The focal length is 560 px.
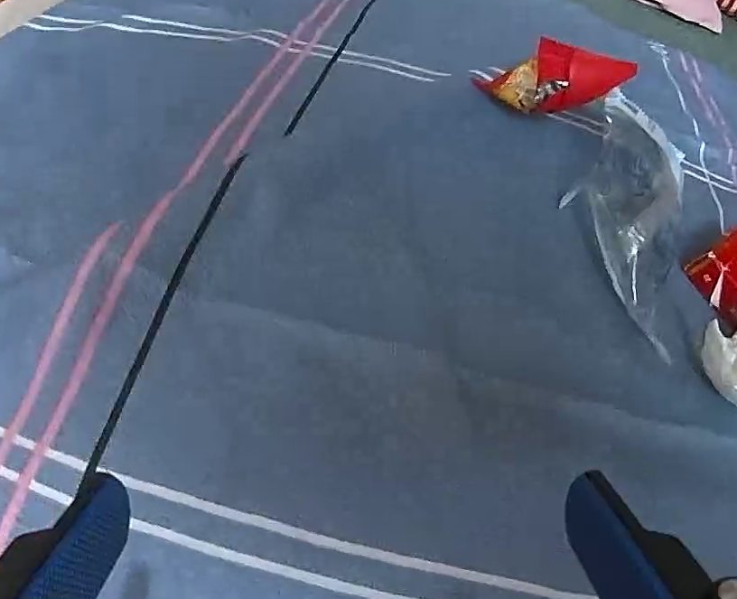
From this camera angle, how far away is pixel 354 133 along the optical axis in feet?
0.968

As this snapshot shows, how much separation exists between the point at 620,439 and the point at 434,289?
101 millimetres

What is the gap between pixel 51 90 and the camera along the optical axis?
29.1 centimetres

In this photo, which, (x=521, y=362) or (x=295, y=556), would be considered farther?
(x=521, y=362)

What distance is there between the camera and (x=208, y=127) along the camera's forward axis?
0.283 m

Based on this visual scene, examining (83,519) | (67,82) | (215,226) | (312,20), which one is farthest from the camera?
(312,20)

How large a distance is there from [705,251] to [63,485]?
1.136ft

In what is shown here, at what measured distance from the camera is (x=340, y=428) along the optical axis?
0.191m

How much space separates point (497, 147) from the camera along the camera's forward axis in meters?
0.309

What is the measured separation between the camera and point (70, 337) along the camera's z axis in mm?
192

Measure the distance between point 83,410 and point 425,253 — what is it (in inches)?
6.20

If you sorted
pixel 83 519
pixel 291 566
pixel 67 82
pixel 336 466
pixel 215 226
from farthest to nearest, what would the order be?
pixel 67 82, pixel 215 226, pixel 336 466, pixel 291 566, pixel 83 519

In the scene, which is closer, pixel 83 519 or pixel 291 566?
pixel 83 519

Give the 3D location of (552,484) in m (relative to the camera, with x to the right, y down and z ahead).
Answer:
(0.069, 0.068, 0.190)

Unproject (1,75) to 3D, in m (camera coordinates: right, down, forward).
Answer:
(-0.251, -0.159, 0.300)

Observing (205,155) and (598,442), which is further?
(205,155)

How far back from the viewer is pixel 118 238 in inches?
8.62

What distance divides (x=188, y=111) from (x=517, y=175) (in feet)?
0.616

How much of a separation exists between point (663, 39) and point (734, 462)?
52.7 centimetres

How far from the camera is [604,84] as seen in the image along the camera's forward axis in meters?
0.284

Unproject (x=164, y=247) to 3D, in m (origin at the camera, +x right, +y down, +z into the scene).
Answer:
(-0.086, -0.023, 0.223)

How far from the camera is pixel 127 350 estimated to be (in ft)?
0.637

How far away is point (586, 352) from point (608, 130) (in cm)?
13.3
